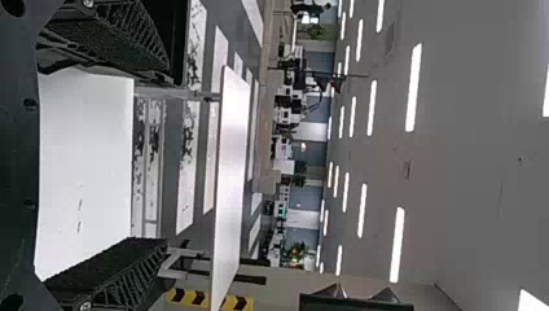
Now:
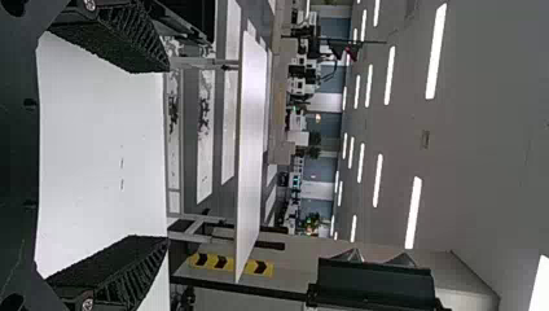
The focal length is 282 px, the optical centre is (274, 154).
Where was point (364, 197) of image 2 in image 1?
[349, 227]
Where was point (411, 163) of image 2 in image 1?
[394, 194]
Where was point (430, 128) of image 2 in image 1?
[410, 160]
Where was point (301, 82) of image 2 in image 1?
[286, 111]
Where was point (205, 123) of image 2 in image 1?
[188, 152]
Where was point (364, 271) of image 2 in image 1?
[348, 308]
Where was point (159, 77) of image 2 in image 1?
[132, 112]
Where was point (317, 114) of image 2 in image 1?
[303, 143]
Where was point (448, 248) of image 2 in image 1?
[433, 280]
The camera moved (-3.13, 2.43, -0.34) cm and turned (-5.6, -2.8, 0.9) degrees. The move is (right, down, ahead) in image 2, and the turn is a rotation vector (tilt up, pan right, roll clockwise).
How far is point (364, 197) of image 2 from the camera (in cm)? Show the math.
Same point in image 1: (349, 227)
Lens distortion: small
Corrected for the turn = (349, 227) rotated by (5.6, 2.8, -0.9) degrees = (363, 198)
Shift in x = 363 - 364 = -1 px, too small to triangulate
Estimated depth ≈ 779.5 cm
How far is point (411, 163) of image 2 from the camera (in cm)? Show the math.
Same point in image 1: (394, 194)
Lens distortion: small
Corrected for the turn = (394, 194) rotated by (5.6, 2.8, -0.9) degrees = (410, 165)
Shift in y = 165 - 163 = 2 px, too small to triangulate
Estimated depth ≈ 461.5 cm
